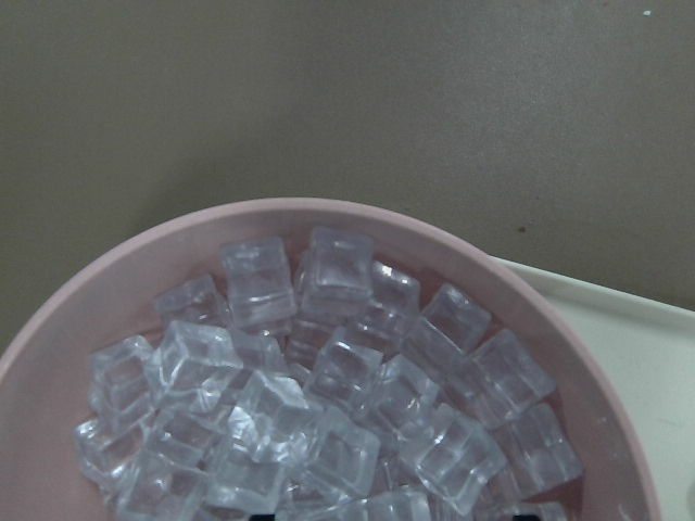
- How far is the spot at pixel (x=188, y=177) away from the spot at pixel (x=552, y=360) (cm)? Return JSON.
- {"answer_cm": 19.0}
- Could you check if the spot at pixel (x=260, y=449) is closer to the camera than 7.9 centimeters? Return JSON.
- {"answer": false}
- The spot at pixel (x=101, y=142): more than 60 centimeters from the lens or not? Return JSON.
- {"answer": false}
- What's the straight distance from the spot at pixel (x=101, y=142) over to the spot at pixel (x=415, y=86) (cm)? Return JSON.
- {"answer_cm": 16.3}
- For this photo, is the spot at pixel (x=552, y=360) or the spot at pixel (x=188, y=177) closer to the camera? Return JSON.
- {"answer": "spot at pixel (x=552, y=360)"}
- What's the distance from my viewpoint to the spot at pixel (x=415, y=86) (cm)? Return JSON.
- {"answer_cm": 25.0}
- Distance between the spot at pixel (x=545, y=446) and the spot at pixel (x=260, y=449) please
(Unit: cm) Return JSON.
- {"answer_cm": 9.6}
